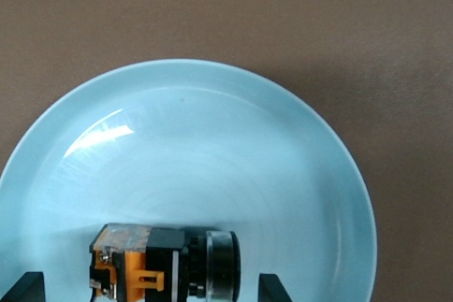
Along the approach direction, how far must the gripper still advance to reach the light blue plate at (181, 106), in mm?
18 millimetres
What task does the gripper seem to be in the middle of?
It seems to be picking up or setting down a small mechanical part on a plate.
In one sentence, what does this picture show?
It shows a black and orange mechanical or electrical part on a light blue plate, between two dark gripper fingertips, on a brown surface.
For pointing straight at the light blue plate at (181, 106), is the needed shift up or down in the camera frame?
Up
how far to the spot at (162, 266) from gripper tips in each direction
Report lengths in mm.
Right 5 millimetres, then up 15 millimetres, then back 6 millimetres
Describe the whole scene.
A shiny light blue plate lies on a plain brown surface, with light reflecting off its upper left. Near the bottom of the view, a small black and orange component with a round black end rests on the plate. The dark tips of a gripper show at the bottom edge, one on each side of the component.
